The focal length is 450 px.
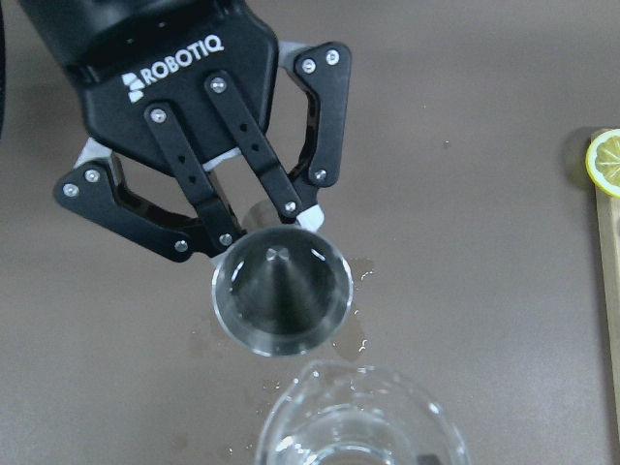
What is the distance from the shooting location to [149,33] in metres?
0.145

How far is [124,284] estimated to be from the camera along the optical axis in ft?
1.146

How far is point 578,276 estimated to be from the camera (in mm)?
379

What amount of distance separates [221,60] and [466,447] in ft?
1.129

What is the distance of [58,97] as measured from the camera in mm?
360

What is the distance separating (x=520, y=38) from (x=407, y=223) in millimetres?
198

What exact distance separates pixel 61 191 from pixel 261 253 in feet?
0.247

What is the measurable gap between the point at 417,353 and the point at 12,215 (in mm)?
337

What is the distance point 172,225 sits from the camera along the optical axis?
0.175 meters

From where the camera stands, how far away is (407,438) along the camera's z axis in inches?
14.00

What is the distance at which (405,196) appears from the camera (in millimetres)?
375

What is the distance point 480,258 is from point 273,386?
198 millimetres

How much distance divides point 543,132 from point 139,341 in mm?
379

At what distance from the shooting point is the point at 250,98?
160 mm

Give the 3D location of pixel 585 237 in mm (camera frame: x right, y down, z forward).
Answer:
(235, 6, 383)

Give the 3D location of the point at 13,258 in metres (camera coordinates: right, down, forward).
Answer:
(-0.230, 0.021, 0.345)

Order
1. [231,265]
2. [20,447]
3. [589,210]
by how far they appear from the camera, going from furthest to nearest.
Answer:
[589,210]
[20,447]
[231,265]

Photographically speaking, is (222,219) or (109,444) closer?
(222,219)

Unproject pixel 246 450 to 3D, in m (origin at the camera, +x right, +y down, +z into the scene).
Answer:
(-0.050, 0.169, 0.344)

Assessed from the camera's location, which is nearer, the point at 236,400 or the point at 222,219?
the point at 222,219

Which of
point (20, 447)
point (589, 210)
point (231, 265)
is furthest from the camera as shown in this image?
point (589, 210)

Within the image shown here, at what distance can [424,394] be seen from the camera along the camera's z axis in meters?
0.359
